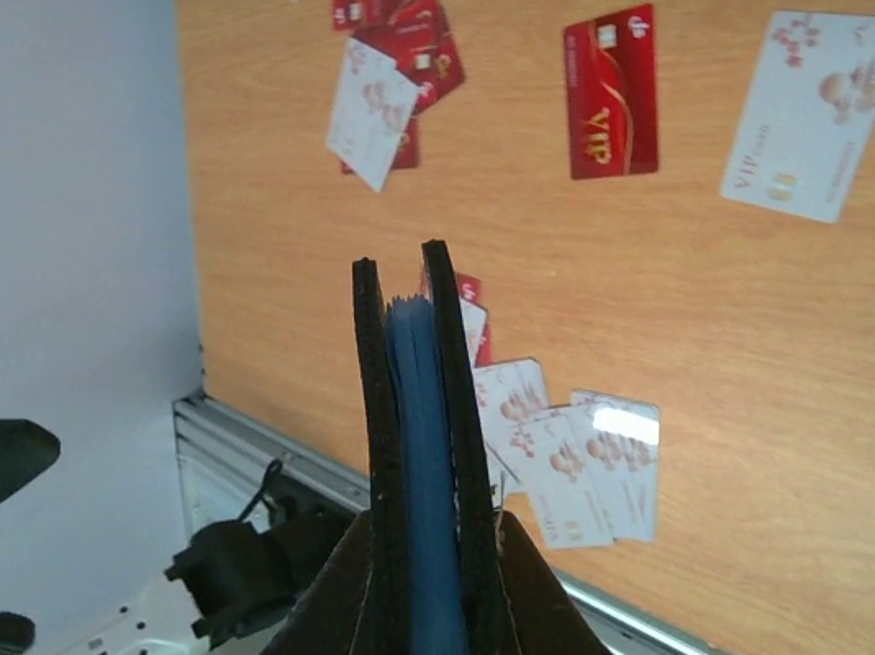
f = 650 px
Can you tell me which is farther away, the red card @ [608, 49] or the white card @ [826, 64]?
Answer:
red card
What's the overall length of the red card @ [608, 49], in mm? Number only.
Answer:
85
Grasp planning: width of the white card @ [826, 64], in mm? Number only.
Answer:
54
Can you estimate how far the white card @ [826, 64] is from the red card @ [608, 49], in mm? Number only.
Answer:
107
